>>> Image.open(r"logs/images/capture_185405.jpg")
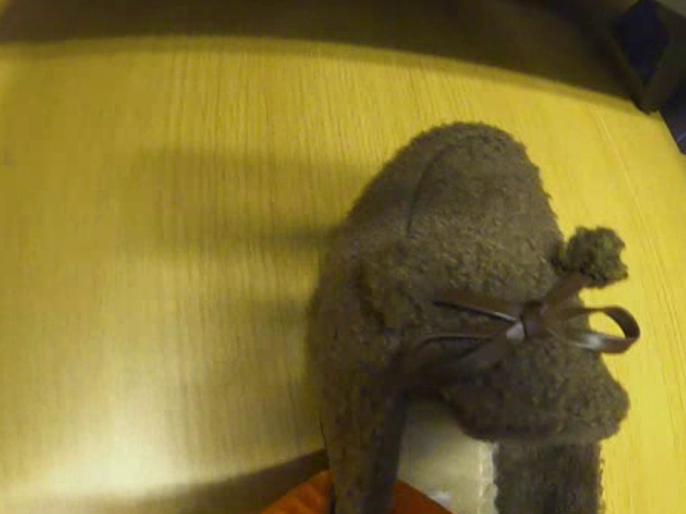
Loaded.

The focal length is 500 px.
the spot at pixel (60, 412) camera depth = 15.1 cm
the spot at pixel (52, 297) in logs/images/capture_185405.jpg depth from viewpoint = 16.6 cm
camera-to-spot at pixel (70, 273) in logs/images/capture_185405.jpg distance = 17.2 cm
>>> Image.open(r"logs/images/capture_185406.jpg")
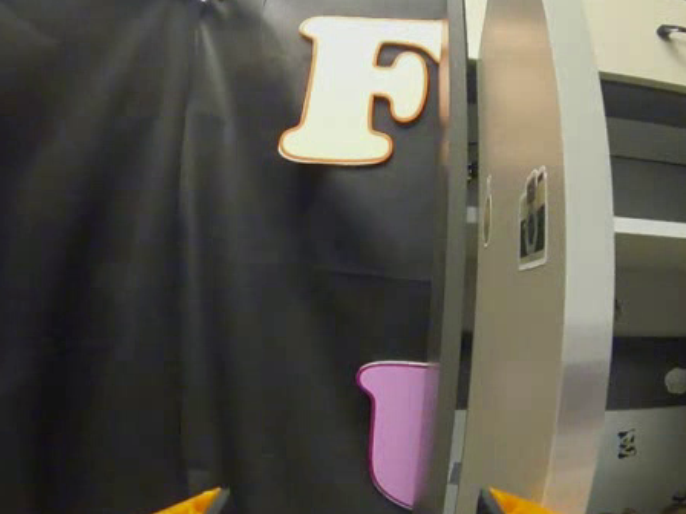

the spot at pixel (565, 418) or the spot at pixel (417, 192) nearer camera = The spot at pixel (565, 418)
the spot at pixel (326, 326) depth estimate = 75.7 cm
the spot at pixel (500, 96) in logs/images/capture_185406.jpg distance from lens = 30.1 cm
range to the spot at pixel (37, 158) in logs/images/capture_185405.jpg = 18.5 cm
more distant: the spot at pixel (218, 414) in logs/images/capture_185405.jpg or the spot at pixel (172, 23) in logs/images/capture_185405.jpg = The spot at pixel (172, 23) in logs/images/capture_185405.jpg
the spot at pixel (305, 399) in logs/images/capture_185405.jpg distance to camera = 17.8 cm
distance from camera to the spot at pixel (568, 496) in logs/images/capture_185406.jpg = 15.2 cm
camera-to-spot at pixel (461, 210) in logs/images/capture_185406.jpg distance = 37.3 cm
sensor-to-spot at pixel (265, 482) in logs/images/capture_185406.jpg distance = 72.3 cm
